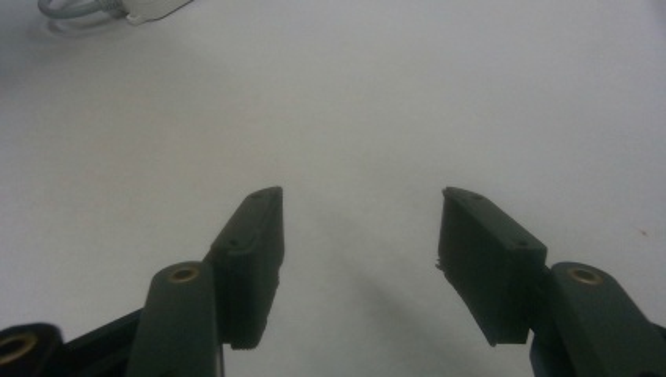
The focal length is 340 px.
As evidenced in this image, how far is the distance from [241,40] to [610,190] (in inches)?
9.69

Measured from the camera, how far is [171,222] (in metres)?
0.165

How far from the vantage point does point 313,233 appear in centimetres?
15.8

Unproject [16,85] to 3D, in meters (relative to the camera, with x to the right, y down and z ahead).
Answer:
(-0.219, -0.072, 0.236)

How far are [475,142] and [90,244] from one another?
7.90 inches

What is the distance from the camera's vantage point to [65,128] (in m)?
0.207

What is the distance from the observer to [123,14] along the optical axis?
0.282 metres

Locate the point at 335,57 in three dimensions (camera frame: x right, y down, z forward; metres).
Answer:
(0.003, -0.090, 0.233)

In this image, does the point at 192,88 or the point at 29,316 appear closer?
the point at 29,316

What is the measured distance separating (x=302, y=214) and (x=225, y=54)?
0.481 feet

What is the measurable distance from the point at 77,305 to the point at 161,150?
0.088 meters

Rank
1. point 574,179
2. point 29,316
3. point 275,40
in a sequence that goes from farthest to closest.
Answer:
1. point 275,40
2. point 574,179
3. point 29,316

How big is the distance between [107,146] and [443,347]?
204 mm

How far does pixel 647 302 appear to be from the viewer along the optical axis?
13.2cm

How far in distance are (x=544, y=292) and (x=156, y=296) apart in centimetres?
7.4

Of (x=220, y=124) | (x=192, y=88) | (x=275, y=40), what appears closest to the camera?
(x=220, y=124)

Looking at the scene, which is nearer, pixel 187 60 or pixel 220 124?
pixel 220 124

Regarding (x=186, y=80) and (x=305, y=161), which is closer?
(x=305, y=161)

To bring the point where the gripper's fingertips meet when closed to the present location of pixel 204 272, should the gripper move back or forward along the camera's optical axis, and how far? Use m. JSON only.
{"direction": "back", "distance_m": 0.045}

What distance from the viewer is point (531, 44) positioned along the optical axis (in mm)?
232

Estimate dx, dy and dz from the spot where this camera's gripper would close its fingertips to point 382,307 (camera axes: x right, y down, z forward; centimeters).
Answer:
(1.2, 3.9, 2.5)

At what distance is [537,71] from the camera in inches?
8.50

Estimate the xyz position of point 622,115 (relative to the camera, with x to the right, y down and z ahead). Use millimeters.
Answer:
(165, -42, 191)

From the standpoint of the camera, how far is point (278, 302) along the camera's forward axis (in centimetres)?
14.1

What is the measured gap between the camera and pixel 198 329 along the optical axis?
0.177ft

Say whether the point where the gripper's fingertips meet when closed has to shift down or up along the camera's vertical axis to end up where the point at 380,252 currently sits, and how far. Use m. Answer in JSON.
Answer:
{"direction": "down", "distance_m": 0.020}

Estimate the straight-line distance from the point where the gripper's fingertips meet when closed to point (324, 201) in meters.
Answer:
0.057
